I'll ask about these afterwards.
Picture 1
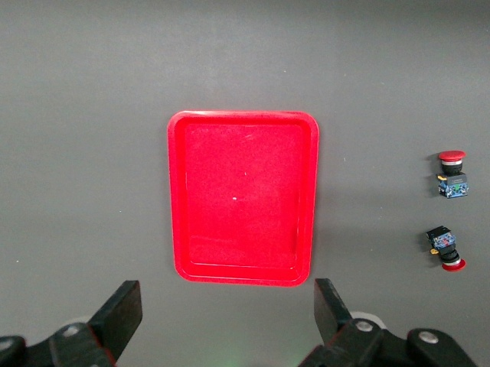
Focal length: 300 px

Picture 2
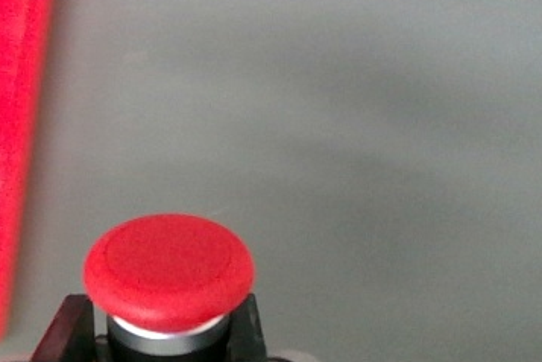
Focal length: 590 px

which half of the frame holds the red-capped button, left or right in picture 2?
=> left
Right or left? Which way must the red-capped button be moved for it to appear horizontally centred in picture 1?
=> left
